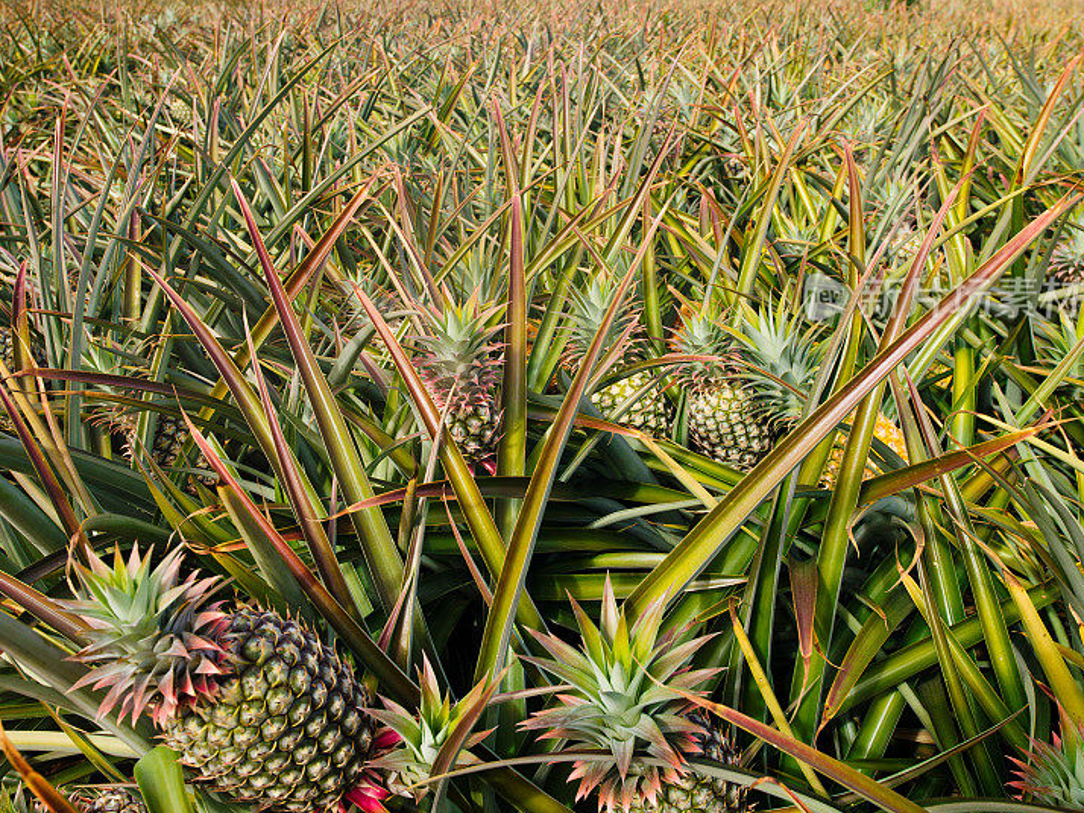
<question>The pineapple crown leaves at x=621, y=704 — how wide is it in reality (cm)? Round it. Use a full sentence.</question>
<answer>The true width of the pineapple crown leaves at x=621, y=704 is 14 centimetres.</answer>
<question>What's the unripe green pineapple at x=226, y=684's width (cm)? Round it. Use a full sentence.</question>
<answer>The physical width of the unripe green pineapple at x=226, y=684 comes out to 11 centimetres.</answer>
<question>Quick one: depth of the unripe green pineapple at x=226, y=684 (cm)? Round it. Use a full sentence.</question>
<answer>In camera coordinates, the unripe green pineapple at x=226, y=684 has a depth of 57 centimetres.</answer>
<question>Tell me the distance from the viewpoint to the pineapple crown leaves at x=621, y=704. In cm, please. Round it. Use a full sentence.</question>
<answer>The pineapple crown leaves at x=621, y=704 sits 57 centimetres from the camera.</answer>
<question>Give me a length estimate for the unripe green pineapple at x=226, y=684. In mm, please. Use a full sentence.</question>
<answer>Judging from the image, the unripe green pineapple at x=226, y=684 is about 232 millimetres long.</answer>
